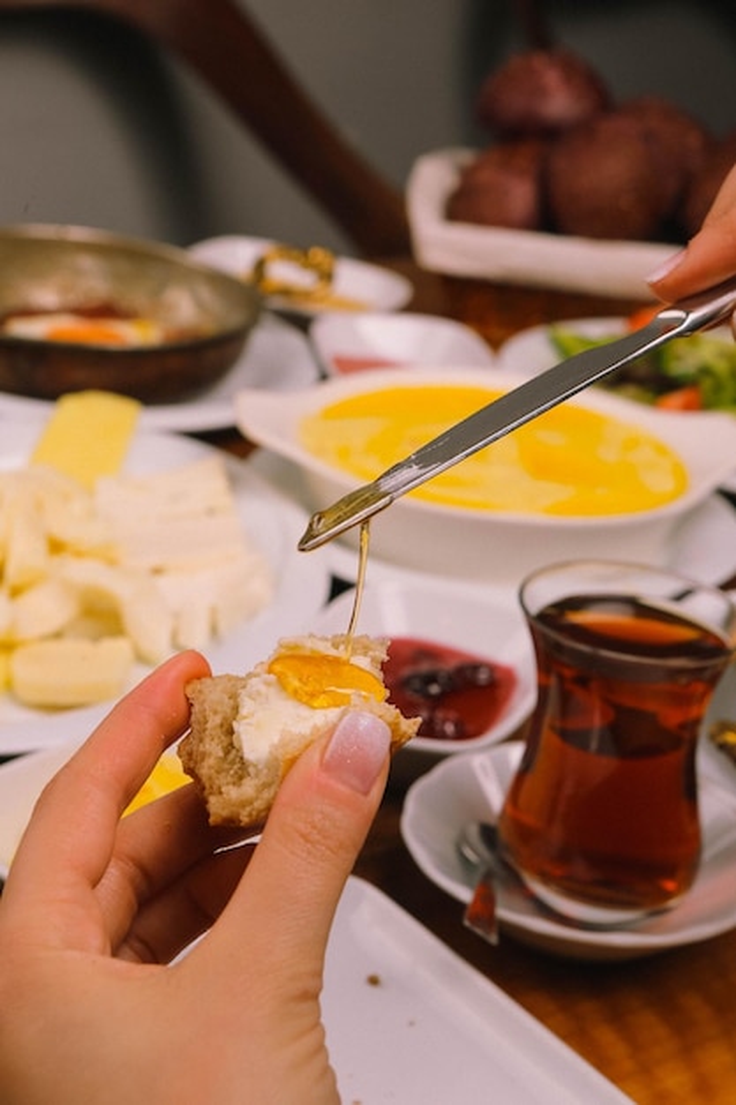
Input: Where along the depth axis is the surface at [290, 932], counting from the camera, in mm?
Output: The camera is separated from the surface at [290, 932] by 403 millimetres.
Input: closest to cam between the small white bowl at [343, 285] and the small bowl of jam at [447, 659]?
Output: From the camera's viewpoint, the closer of the small white bowl at [343, 285] and the small bowl of jam at [447, 659] is the small bowl of jam.
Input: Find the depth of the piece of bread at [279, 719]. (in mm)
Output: The distance from the camera to the piece of bread at [279, 719] is 437 millimetres.
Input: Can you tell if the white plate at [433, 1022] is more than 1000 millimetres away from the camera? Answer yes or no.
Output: no
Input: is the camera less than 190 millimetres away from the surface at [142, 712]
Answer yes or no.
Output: no
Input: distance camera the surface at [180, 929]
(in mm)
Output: In camera coordinates, the surface at [180, 929] has a depth of 480 millimetres.
